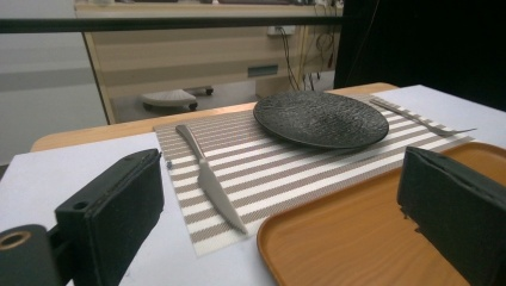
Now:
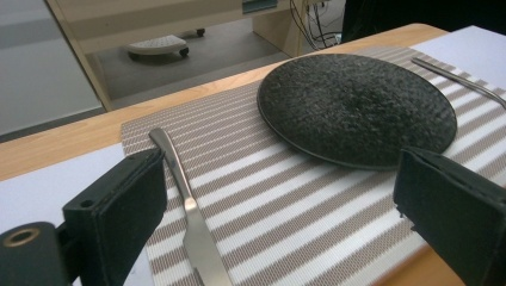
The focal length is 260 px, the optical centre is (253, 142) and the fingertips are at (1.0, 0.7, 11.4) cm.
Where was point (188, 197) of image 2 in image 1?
[202, 158]
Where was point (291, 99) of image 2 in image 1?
[278, 114]
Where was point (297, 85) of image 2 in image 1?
[283, 106]
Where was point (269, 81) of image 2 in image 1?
[262, 102]
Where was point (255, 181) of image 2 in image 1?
[252, 155]
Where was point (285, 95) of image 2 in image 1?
[274, 111]
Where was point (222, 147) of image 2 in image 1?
[227, 138]
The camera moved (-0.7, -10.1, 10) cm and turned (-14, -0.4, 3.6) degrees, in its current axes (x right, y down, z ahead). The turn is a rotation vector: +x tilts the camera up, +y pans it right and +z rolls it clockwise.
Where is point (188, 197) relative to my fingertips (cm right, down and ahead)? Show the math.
Same point in image 1: (202, 158)
Lens distortion: small
With the camera's turn undone = (202, 158) rotated by (14, 0.4, -3.6) degrees = (202, 97)
Shift in y = 97 - 197 = -100 px
Pixels from centre = 97 - 142 = -45 px
Depth = (focal length * move down - pixels from centre * move ahead) / shift = (260 * (-10.1) - (-45) * 10) / (-100) = (-2626 - (-450)) / (-100) = -2176 / (-100) = 21.8 cm
Right of the camera = (x - centre x) * depth / focal length = (188 - 253) * 21.8 / 260 = -5.5 cm
Down from the camera = (y - centre y) * depth / focal length = (197 - 142) * 21.8 / 260 = 4.6 cm
Offset = (right, down, depth) - fingertips = (-5.5, 4.6, 21.8) - (1.0, 0.7, 11.4) = (-6.5, 3.9, 10.4) cm
Would the fingertips close on that exact spot? no
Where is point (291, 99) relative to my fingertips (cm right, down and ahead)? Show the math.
Same point in image 1: (278, 114)
Lens distortion: small
With the camera's turn undone = (278, 114) rotated by (14, 0.4, -3.6) degrees = (277, 45)
Shift in y = 45 - 99 = -54 px
Pixels from centre = 45 - 142 = -97 px
Depth = (focal length * move down - pixels from centre * move ahead) / shift = (260 * (-10.1) - (-97) * 10) / (-54) = (-2626 - (-970)) / (-54) = -1656 / (-54) = 30.7 cm
Right of the camera = (x - centre x) * depth / focal length = (291 - 253) * 30.7 / 260 = 4.5 cm
Down from the camera = (y - centre y) * depth / focal length = (99 - 142) * 30.7 / 260 = -5.1 cm
Offset = (right, down, depth) - fingertips = (4.5, -5.1, 30.7) - (1.0, 0.7, 11.4) = (3.5, -5.8, 19.3) cm
Would the fingertips close on that exact spot? no
